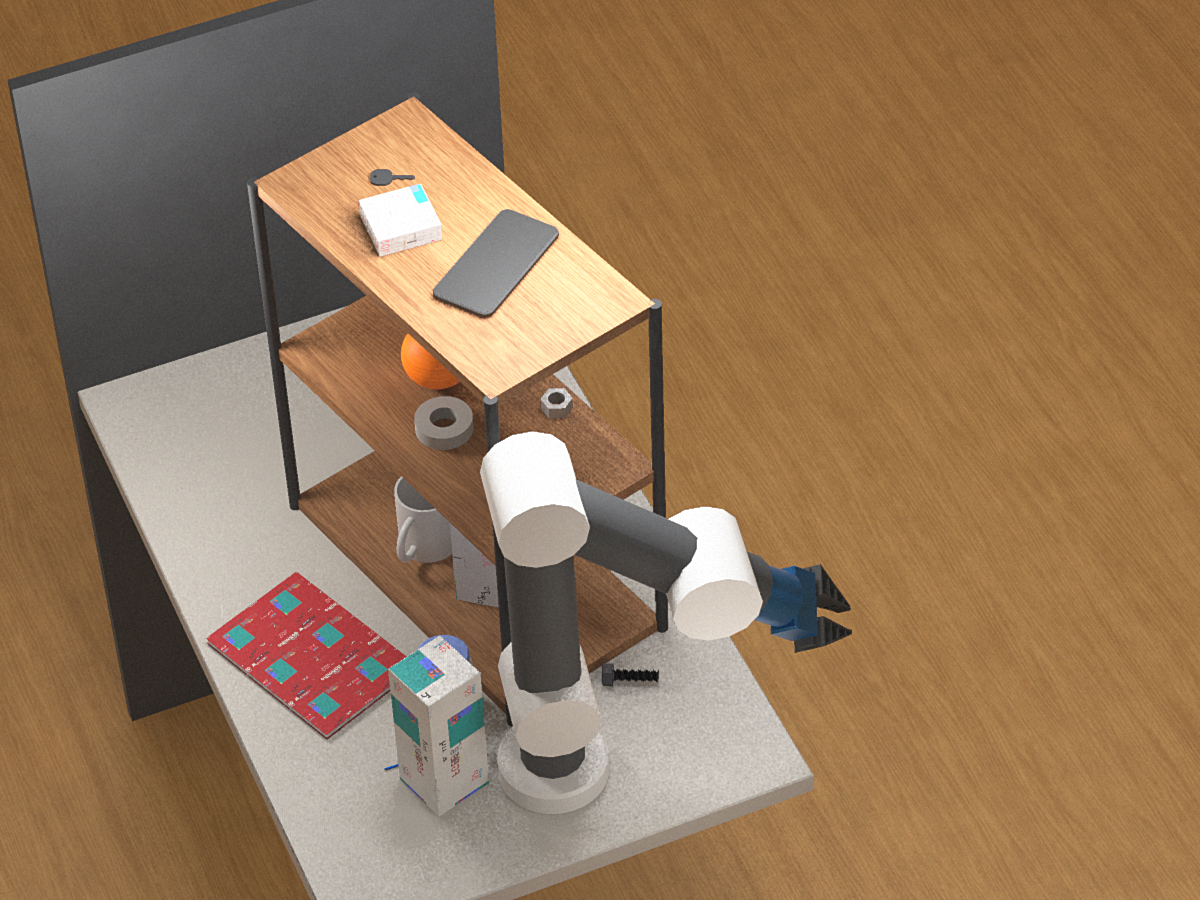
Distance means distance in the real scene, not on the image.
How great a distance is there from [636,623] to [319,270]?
2.253ft

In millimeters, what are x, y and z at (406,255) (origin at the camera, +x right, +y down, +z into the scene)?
(-214, -216, 4097)

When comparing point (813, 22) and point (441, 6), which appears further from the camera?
point (813, 22)

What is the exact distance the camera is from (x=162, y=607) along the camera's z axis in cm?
507.8

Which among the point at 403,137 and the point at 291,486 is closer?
the point at 403,137

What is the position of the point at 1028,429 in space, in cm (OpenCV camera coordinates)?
(64.4, -3.1, 555.4)

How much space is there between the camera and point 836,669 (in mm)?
5246

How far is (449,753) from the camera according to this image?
13.738 ft

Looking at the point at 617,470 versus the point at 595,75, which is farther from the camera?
the point at 595,75

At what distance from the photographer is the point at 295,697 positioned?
14.319 ft

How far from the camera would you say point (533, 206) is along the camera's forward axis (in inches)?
163.22

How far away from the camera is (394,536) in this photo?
14.844 feet

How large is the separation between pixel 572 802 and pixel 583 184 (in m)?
1.90

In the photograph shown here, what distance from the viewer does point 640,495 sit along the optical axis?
15.034ft

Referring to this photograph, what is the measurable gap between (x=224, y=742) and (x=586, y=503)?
1.40 metres

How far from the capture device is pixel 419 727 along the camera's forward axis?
4.16m

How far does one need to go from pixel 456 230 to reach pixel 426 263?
0.06 meters

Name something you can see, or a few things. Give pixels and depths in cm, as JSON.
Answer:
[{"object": "nut", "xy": [556, 397], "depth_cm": 429.9}, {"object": "box", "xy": [439, 725], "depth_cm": 414.0}]
